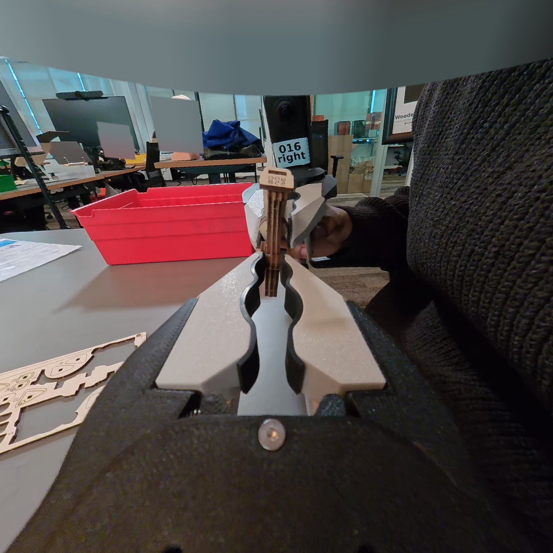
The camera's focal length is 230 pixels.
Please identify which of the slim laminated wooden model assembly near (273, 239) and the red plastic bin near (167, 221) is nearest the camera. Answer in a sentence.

In the comparison between the slim laminated wooden model assembly near (273, 239) and the red plastic bin near (167, 221), the closer to the camera is the slim laminated wooden model assembly.

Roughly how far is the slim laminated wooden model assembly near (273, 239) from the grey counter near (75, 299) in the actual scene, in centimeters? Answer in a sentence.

The estimated distance from the grey counter near (75, 299) to the slim laminated wooden model assembly near (273, 239) is 35.8 cm.

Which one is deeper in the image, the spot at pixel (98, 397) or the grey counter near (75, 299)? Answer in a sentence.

Between the spot at pixel (98, 397) and the grey counter near (75, 299), the one that lies farther from the camera is the grey counter near (75, 299).

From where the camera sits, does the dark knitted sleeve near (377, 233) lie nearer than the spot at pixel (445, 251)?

no

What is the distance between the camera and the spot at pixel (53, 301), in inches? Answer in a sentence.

Measured from the camera, the spot at pixel (53, 301) is 13.1 in away.

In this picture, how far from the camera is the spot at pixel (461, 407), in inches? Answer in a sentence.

The z-distance from the camera to the spot at pixel (461, 407) is 5.9 in.

